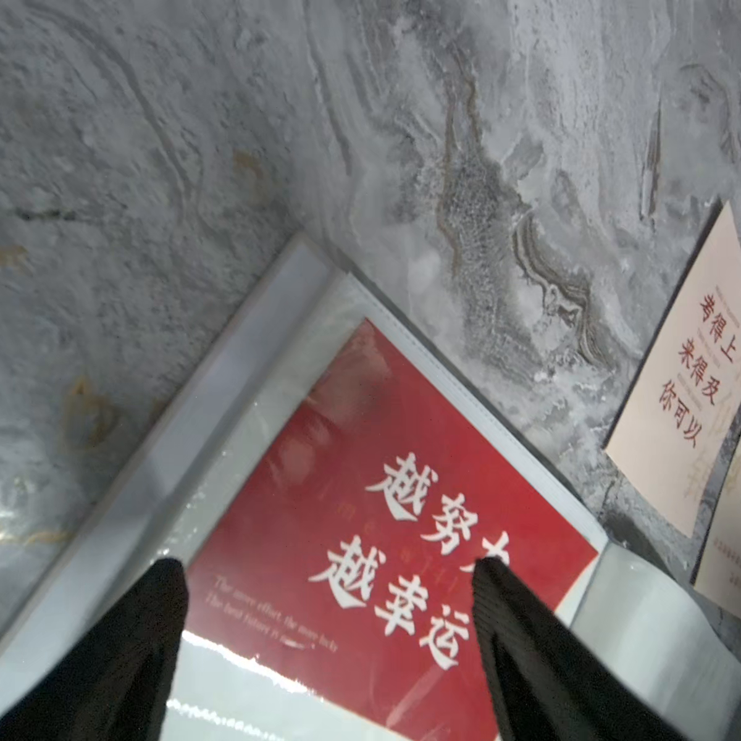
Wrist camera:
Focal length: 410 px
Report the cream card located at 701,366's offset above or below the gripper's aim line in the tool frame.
down: 2.1 cm
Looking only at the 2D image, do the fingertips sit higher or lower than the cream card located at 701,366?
lower
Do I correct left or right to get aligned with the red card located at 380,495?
right
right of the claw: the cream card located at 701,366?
yes
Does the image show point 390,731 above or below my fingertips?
below
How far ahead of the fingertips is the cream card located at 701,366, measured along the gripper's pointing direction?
13.6 cm
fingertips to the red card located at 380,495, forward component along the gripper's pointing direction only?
3.6 cm
